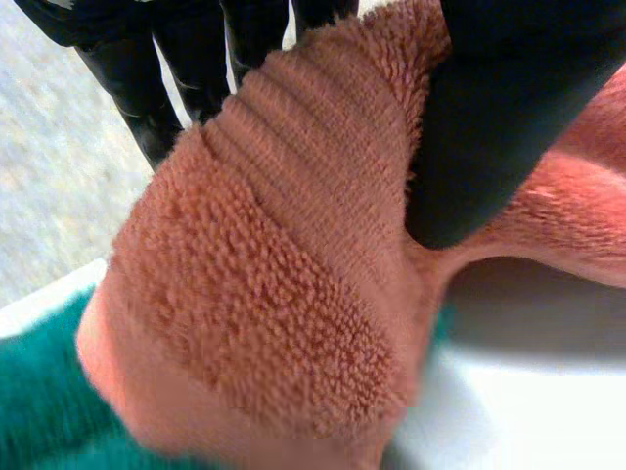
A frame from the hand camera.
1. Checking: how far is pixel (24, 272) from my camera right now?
I'd estimate 0.509 m.
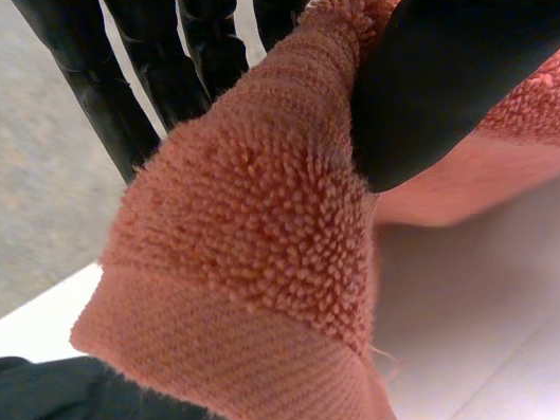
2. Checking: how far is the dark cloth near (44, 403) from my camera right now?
I'd estimate 0.339 m.
